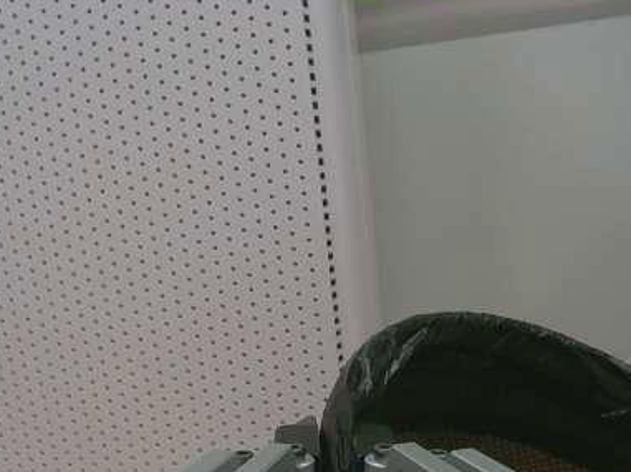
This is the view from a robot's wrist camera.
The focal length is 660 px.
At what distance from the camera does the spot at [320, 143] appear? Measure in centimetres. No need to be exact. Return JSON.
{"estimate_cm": 65}

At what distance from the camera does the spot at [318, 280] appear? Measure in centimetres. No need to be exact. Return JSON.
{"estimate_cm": 67}

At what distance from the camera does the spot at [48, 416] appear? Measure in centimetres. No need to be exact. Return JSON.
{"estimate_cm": 74}

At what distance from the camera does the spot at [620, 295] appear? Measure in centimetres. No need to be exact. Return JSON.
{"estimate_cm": 109}

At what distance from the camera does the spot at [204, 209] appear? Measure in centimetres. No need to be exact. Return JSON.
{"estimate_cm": 68}

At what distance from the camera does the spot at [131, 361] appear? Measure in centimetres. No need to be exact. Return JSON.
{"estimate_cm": 71}

